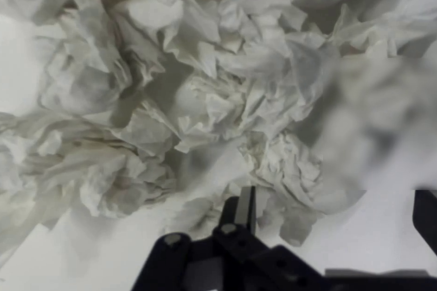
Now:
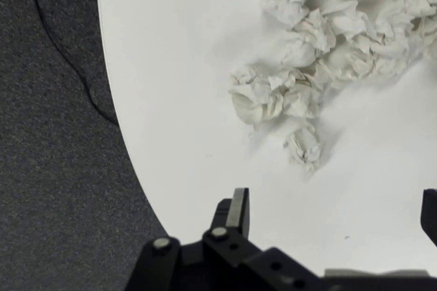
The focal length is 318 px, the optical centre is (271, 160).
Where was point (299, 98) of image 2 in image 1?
[89, 176]
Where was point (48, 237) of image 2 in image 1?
out of view
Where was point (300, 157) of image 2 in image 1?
hidden
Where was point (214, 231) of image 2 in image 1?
on the gripper
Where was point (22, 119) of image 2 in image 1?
out of view
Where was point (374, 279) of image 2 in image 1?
on the gripper
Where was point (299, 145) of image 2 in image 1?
hidden
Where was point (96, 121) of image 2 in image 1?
hidden
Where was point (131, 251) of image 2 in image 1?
out of view
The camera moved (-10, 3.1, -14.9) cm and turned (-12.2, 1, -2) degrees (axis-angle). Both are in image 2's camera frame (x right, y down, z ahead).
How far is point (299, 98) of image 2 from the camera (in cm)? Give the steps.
Match in image 1: (89, 176)
Lens distortion: small
With the camera's turn undone = (89, 176) rotated by (12.2, -1, 2) degrees = (80, 101)
Disparity in x = 80 - 299 = -219 px
Pixels from centre = 80 - 271 = -191 px
Depth = (focal length * move right - pixels from centre * move ahead) / disparity = (318 * (-10) - (-191) * (-14.9)) / (-219) = (-3180 - 2845.9) / (-219) = -6025.9 / (-219) = 27.5 cm
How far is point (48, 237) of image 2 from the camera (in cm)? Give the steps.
Match in image 1: out of view, so can't triangulate
Depth ≈ 144.6 cm
